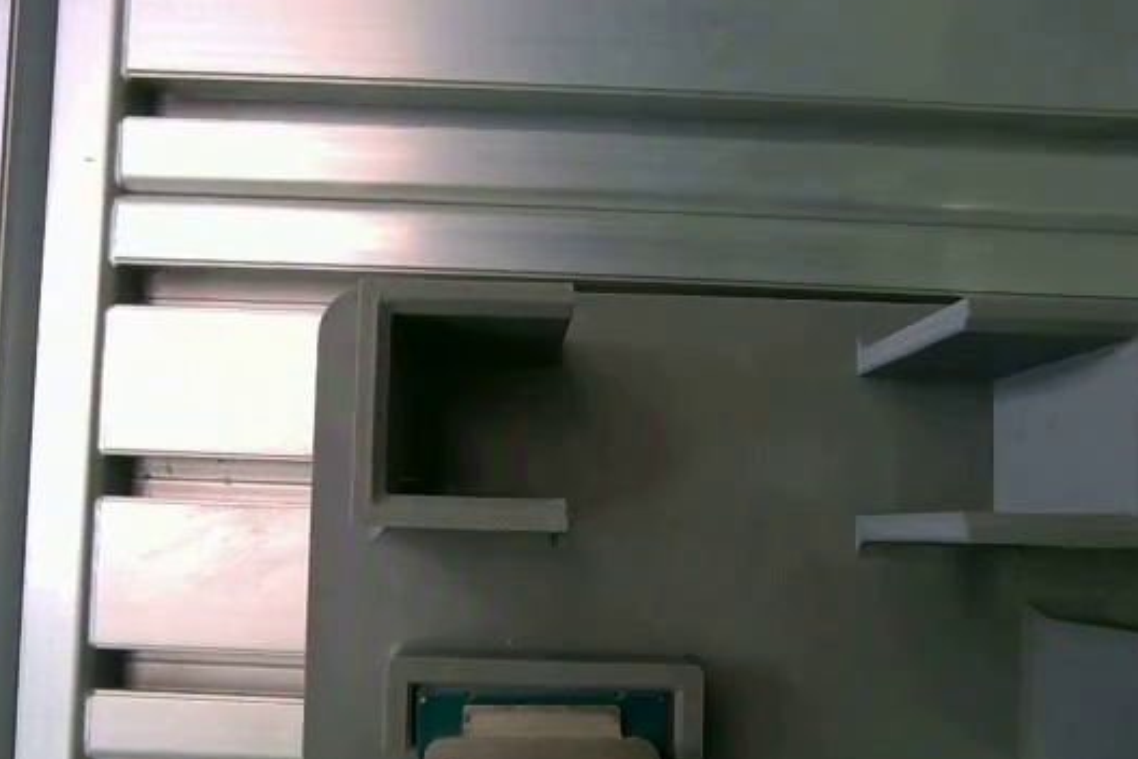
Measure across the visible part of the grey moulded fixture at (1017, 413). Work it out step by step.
Actual size ≈ 3.8 cm
Edge pixels: (1017, 298), (1017, 544)
Apparent size = 544 - 298 = 246 px
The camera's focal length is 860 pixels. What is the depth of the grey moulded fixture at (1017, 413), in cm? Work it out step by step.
Depth = focal length × actual size / apparent size = 860 × 3.8 / 246 = 13.3 cm
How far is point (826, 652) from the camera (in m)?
0.17
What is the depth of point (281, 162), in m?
0.18
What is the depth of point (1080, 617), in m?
0.17
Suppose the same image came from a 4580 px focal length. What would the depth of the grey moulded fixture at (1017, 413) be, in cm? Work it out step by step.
Depth = focal length × actual size / apparent size = 4580 × 3.8 / 246 = 70.7 cm
